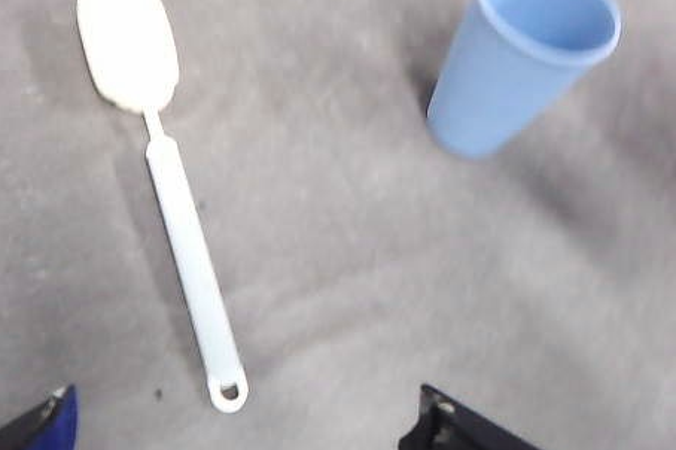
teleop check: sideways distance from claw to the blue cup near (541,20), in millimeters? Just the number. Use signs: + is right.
+182
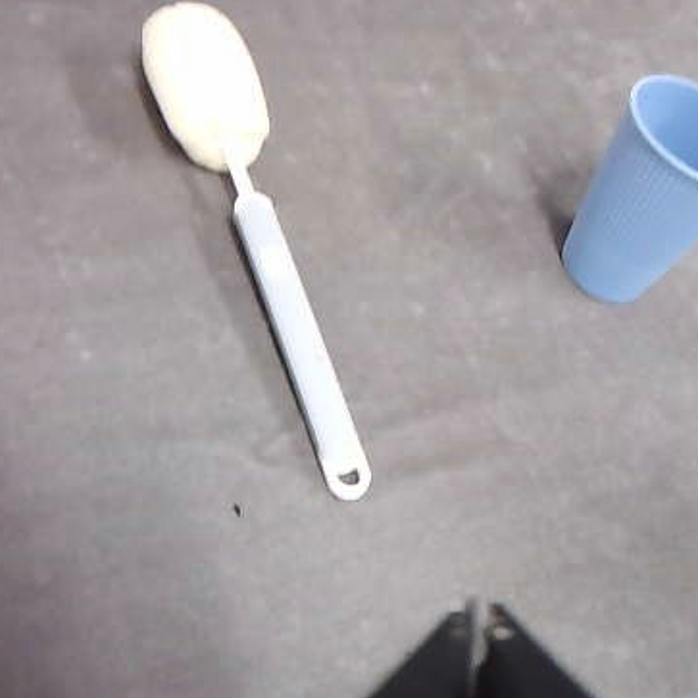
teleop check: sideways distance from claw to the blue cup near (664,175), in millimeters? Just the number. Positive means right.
+93
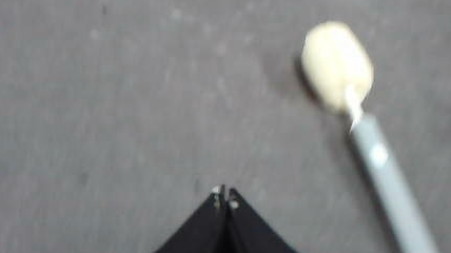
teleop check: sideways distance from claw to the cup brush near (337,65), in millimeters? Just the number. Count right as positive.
+95
